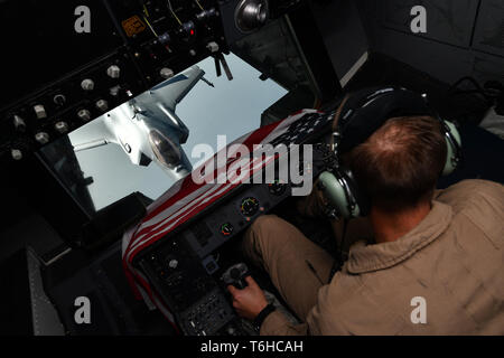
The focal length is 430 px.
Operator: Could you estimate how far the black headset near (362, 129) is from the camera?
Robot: 0.611 m.
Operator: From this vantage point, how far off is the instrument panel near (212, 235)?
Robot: 0.963 m.
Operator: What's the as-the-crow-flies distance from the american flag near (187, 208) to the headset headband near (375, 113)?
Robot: 0.524 m.
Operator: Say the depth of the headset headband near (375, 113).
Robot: 0.615 m.
